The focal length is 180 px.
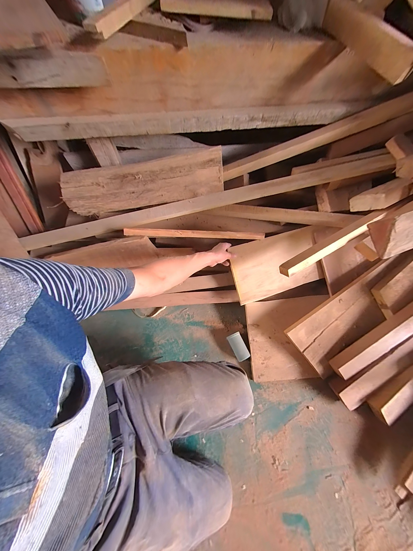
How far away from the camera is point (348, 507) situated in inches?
22.27

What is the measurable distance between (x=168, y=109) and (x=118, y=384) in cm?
75.7

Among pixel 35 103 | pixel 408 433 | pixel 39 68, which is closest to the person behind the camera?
pixel 39 68

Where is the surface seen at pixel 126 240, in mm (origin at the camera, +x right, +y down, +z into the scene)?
(-283, -125, 627)

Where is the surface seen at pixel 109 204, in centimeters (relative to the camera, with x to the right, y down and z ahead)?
(-36.7, -26.9, 67.1)

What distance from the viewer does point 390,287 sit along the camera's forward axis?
0.658 metres

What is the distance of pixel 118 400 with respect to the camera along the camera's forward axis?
0.409 m

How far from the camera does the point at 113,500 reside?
13.45 inches

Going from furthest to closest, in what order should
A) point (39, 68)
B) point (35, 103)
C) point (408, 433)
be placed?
point (408, 433)
point (35, 103)
point (39, 68)

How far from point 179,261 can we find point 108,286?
212 millimetres

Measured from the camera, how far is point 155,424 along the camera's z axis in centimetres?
41.8

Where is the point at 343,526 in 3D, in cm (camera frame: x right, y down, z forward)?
(42.4, 77.6, 54.8)

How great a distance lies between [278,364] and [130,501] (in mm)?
568

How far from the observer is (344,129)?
610mm

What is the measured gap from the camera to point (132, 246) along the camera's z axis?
637mm

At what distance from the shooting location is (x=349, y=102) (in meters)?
0.609

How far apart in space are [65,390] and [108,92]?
664 mm

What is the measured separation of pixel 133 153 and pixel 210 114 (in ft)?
1.213

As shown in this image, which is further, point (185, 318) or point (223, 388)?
point (185, 318)

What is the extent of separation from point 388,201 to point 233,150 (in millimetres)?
596

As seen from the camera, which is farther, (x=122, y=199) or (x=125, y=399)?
(x=122, y=199)

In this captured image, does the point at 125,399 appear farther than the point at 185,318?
No

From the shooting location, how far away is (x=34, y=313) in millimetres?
203
